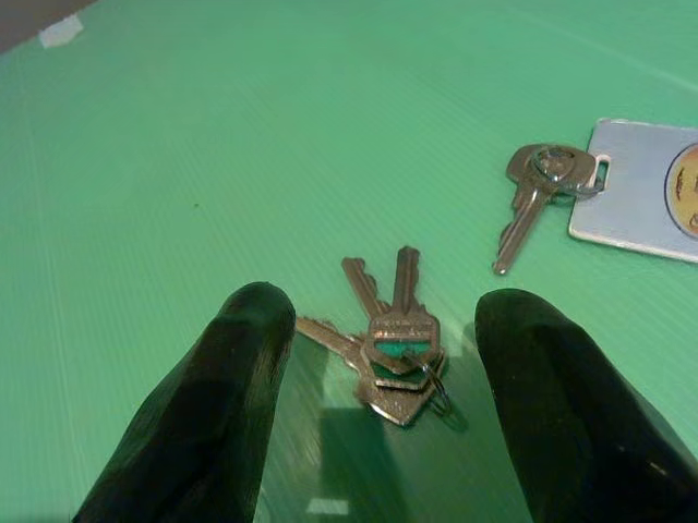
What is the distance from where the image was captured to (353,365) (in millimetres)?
137

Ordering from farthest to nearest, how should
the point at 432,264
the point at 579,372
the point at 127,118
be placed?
the point at 127,118, the point at 432,264, the point at 579,372

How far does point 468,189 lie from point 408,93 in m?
0.065

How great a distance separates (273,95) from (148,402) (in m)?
0.193

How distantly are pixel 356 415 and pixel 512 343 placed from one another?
0.207ft

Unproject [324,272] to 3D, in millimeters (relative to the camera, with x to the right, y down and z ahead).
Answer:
(-11, 4, 163)

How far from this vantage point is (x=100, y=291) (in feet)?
0.617

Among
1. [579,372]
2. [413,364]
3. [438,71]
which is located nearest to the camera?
[579,372]

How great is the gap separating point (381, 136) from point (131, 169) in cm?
13.2

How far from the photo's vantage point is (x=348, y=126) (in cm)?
20.1

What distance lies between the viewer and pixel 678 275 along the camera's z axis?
0.434 ft

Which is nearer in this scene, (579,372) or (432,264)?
(579,372)

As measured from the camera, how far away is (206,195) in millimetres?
202

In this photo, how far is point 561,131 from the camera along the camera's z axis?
0.169 metres

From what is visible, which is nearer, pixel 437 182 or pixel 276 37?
pixel 437 182

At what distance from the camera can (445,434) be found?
124 millimetres

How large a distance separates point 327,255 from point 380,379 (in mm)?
55

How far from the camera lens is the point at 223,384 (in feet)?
0.223

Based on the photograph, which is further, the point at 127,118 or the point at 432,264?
the point at 127,118

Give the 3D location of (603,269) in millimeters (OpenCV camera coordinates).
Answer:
(79, 3, 139)

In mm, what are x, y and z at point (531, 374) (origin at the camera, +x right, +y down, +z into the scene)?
(32, 20, 78)

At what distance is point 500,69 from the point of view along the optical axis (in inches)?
7.68

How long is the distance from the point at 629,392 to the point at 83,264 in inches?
8.39
